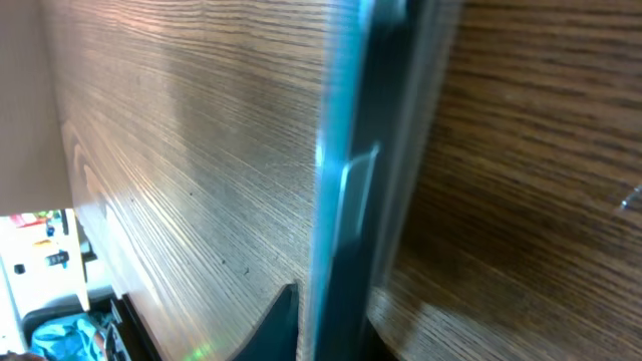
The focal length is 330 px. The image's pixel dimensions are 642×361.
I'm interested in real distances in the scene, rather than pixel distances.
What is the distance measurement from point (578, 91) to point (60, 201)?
894 mm

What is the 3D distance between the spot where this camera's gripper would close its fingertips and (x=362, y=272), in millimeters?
24

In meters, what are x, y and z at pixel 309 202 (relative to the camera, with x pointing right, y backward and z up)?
(-0.004, -0.138, -0.010)

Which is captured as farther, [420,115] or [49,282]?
[49,282]

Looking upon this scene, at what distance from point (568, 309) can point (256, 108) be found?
5.30 inches

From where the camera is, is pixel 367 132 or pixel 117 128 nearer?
pixel 367 132

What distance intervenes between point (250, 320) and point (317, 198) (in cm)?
10.8

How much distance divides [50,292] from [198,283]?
2.37 meters

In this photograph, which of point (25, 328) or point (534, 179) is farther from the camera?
point (25, 328)

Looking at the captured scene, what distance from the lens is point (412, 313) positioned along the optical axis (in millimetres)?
110

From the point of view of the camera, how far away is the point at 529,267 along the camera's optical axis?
82 millimetres

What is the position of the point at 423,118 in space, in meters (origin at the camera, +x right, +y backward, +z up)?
(0.031, -0.095, 0.018)

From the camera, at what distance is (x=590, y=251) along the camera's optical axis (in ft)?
0.24

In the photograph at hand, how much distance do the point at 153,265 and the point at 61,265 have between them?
2159 mm

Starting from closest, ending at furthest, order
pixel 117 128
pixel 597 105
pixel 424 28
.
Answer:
pixel 597 105, pixel 424 28, pixel 117 128

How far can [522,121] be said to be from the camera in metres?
0.08

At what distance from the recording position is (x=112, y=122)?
0.35 meters

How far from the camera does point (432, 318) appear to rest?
0.343 feet

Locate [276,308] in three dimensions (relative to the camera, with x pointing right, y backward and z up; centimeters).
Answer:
(-0.9, -7.4, -3.0)

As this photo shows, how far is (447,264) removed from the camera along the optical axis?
9.7cm

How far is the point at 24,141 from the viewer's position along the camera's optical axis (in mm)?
634

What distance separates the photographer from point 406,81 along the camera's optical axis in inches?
3.80

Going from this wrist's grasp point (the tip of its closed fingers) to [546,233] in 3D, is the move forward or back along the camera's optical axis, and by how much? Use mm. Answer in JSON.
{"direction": "back", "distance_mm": 17}

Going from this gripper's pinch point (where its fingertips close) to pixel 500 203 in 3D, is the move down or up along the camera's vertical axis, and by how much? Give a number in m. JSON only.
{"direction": "up", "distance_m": 0.029}

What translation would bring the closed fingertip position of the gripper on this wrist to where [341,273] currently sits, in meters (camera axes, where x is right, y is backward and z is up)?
(0.008, -0.014, 0.003)

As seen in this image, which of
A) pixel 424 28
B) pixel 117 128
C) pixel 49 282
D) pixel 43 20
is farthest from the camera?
pixel 49 282

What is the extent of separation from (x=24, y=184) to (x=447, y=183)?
0.85 metres
